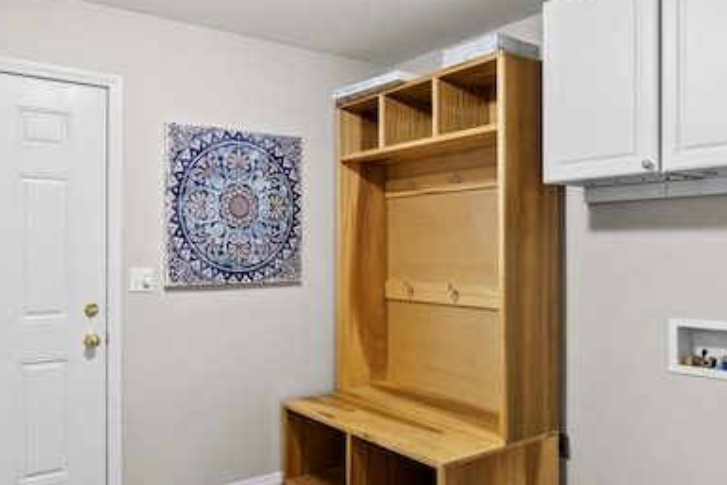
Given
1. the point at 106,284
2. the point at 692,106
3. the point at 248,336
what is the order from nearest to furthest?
1. the point at 692,106
2. the point at 106,284
3. the point at 248,336

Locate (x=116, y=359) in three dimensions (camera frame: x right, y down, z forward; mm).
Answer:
(-1144, 542, 2764)

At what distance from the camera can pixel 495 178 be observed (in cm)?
315

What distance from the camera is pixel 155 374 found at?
291 centimetres

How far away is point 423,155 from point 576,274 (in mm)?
989

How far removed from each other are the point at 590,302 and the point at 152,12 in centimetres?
241

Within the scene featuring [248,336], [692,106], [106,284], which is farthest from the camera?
[248,336]

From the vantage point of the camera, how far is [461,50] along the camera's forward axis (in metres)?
2.87

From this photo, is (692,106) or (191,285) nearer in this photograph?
(692,106)

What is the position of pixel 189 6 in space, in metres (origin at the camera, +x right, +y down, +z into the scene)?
(-0.81, -1.09, 2.87)

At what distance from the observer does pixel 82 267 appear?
2683 mm

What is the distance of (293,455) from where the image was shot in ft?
11.2

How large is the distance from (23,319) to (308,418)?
61.6 inches

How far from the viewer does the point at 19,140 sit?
2.52 metres

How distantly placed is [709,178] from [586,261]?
0.60m

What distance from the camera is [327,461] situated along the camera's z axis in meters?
3.57

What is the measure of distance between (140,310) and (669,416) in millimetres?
2307

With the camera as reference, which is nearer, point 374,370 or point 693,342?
point 693,342

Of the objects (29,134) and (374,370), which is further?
(374,370)

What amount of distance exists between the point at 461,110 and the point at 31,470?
2565mm

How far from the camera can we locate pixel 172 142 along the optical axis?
117 inches

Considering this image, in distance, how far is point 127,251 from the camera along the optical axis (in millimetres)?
2829

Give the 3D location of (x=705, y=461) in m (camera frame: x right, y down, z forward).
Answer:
(1.29, 0.85, 2.58)
